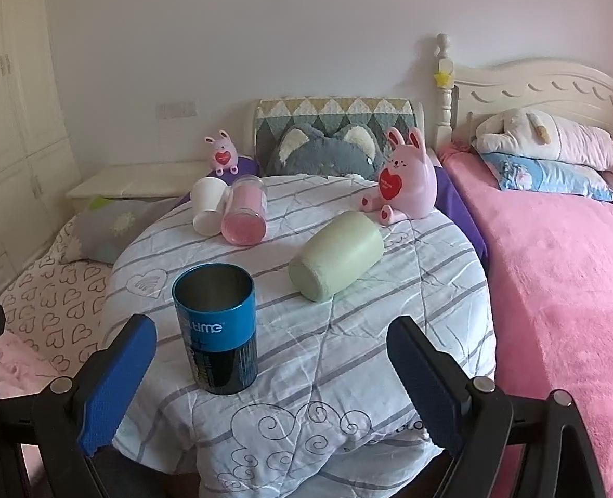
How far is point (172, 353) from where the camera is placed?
1.004ft

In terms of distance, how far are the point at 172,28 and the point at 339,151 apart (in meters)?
1.055

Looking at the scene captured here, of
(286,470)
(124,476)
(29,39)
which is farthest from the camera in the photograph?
(29,39)

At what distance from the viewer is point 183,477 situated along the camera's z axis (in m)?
0.391

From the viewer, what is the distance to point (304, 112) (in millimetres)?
1216

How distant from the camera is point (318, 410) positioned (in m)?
0.257

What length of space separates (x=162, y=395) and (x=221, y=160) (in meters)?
0.978

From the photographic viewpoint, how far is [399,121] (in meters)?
1.160

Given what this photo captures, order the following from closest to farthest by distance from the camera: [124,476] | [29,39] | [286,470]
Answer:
1. [286,470]
2. [124,476]
3. [29,39]

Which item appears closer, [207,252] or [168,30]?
[207,252]

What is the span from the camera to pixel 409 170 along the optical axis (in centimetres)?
48.6

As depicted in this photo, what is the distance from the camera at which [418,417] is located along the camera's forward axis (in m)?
0.260

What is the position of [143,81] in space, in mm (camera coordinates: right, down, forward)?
(-848, -893, 1374)

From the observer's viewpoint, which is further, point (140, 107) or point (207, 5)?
point (140, 107)

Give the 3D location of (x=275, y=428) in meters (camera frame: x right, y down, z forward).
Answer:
(-0.023, 0.159, 0.252)

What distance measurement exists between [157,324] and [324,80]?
1.272 meters

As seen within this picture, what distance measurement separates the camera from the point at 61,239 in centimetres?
128.0

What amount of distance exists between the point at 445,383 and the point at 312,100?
4.449 ft

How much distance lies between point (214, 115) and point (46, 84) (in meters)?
1.242

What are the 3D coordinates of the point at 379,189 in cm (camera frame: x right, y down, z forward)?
(12.9, -10.1, 54.6)

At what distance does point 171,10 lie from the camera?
3.742 ft

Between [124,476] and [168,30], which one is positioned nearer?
[124,476]

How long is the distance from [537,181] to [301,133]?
920 millimetres
